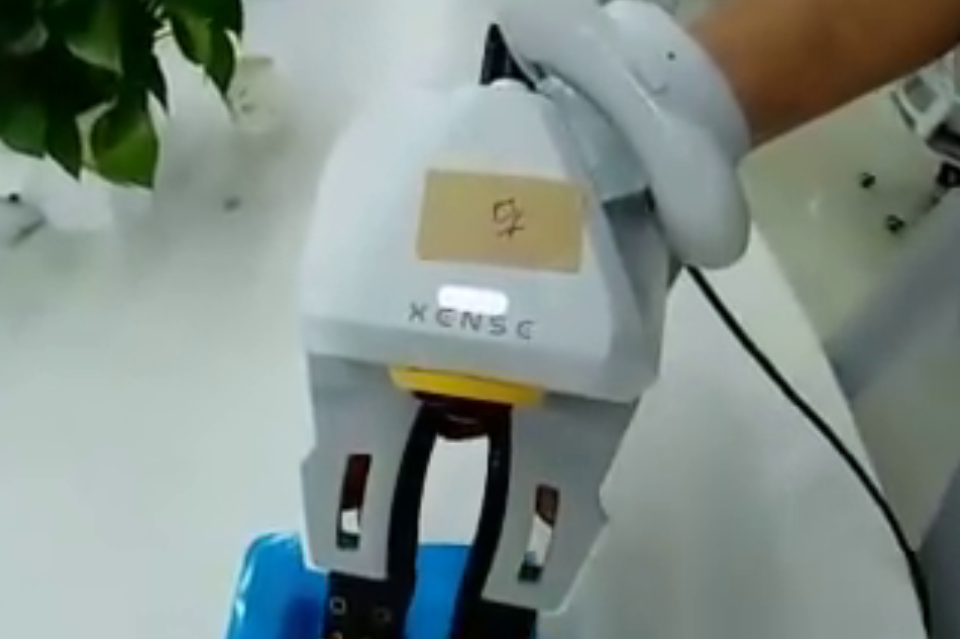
**Question:** If you were moving the potted plant instead, would you move it left or right, as the camera sees it, to put it dead centre? Answer in JSON.
**Answer:** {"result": "right"}

**Question:** With the least rotation, the arm should get the potted plant off the edge of the image. Should the camera yaw left or right? Answer in JSON.
**Answer:** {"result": "right"}

